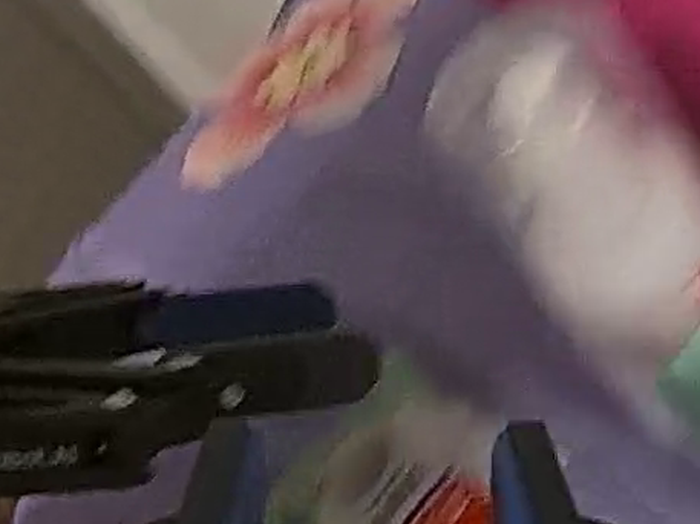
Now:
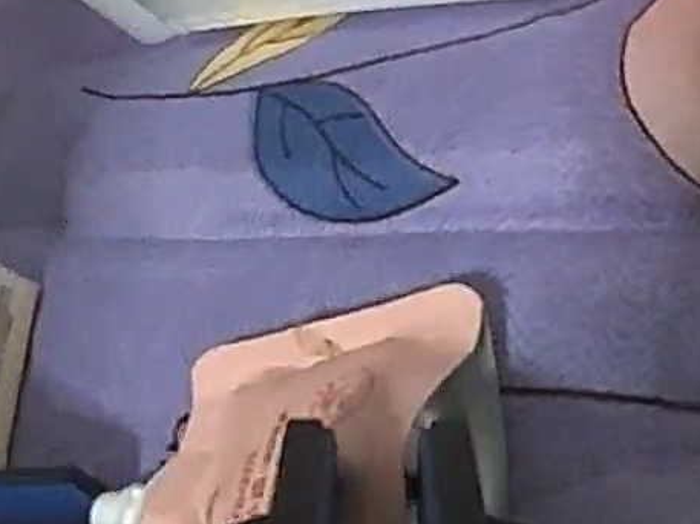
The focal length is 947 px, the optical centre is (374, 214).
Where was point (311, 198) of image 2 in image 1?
out of view
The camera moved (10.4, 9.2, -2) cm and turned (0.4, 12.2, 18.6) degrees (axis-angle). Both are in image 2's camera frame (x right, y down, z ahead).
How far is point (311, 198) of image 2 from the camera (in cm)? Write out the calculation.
Same point in image 1: out of view, so can't triangulate
Depth by eye: about 18.4 cm
